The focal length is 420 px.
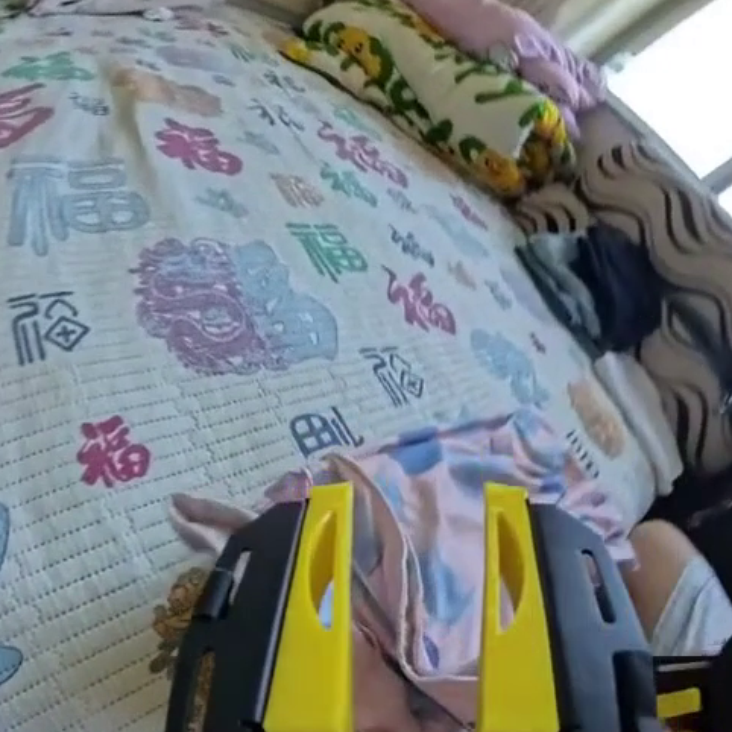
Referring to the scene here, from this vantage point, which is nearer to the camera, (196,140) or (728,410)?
(196,140)

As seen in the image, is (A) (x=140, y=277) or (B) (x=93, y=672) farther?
(A) (x=140, y=277)

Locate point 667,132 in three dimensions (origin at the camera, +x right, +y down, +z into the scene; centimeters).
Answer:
(113.4, -102.4, 134.9)

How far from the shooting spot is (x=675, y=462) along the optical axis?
827mm

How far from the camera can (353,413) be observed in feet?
1.22

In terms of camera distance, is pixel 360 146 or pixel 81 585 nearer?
pixel 81 585

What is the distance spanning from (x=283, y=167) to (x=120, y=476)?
0.51 meters

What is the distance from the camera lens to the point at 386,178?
2.613 feet

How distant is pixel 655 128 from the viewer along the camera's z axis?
1360mm

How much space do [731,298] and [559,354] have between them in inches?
25.46

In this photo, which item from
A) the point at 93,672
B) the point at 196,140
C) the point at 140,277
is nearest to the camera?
the point at 93,672

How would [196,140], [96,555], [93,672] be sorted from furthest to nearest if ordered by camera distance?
1. [196,140]
2. [96,555]
3. [93,672]

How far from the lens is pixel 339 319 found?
44.4 cm

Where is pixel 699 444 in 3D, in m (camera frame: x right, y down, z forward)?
(0.893, 0.161, 0.913)

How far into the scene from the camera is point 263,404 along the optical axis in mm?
329

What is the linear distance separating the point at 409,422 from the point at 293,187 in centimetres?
37.5

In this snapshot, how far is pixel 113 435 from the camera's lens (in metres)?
0.25

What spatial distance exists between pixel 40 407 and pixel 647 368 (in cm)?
124.7

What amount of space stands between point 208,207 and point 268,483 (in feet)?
1.06

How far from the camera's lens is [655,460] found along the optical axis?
30.18 inches

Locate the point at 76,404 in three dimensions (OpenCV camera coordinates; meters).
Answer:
(-0.189, 0.014, 0.247)

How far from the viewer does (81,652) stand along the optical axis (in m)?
0.16

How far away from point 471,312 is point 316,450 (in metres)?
0.39
